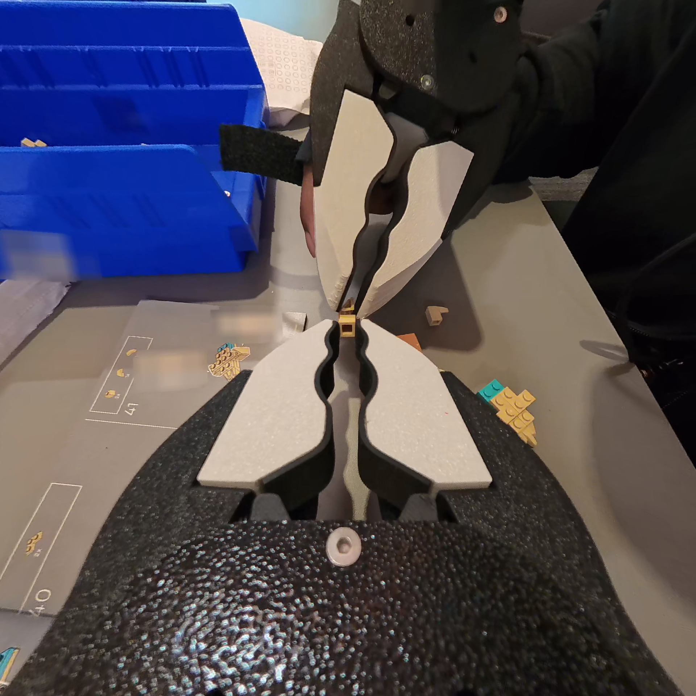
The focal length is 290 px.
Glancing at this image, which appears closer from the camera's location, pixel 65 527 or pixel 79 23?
pixel 65 527

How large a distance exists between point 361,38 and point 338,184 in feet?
0.182

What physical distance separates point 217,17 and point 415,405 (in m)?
0.358

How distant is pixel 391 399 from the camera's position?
0.084 meters

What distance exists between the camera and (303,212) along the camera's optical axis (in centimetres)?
16.1

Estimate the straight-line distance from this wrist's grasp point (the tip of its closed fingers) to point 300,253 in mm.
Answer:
137

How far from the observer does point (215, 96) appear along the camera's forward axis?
28.4 cm

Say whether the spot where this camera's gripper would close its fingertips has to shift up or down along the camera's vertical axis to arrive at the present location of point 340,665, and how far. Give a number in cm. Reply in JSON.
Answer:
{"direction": "down", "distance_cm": 5.2}

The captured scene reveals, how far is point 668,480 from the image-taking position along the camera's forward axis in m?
0.175

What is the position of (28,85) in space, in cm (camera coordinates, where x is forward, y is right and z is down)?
(26.8, -29.4, -24.2)

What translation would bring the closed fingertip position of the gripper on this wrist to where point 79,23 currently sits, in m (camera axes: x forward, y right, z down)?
(0.096, -0.219, -0.255)

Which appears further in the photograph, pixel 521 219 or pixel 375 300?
pixel 521 219

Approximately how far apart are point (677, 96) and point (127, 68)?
430 millimetres

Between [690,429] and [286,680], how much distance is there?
0.274m

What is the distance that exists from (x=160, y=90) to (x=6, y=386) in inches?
11.29

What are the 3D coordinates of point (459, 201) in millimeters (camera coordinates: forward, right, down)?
(138, 53, -69)

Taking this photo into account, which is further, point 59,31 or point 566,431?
point 59,31

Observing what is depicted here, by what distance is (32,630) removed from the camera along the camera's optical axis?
4.67 inches

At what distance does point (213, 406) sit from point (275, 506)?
0.036 meters

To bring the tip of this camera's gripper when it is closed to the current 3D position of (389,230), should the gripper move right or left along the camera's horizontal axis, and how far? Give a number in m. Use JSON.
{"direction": "right", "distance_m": 0.020}

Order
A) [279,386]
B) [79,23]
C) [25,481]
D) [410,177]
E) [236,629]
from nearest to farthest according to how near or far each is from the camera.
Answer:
[236,629] → [279,386] → [410,177] → [25,481] → [79,23]

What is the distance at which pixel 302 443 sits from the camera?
0.233ft

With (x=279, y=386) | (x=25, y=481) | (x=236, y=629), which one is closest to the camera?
(x=236, y=629)

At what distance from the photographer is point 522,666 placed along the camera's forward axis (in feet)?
0.124

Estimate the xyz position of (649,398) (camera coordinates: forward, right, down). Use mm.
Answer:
(200, 206, 35)

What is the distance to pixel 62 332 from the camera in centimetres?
21.0

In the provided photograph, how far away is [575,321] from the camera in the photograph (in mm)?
228
